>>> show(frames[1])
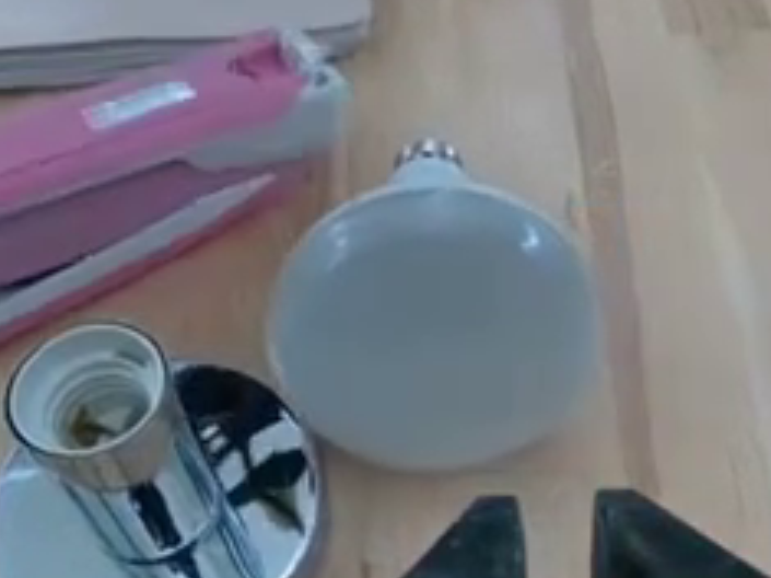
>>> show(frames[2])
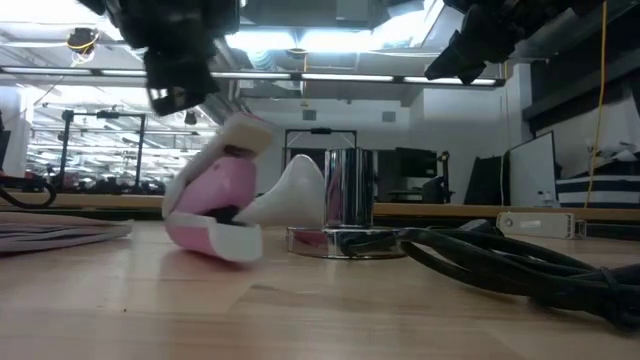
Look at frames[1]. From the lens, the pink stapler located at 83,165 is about 321 mm away.
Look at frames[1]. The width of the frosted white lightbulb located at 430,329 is 92 mm.
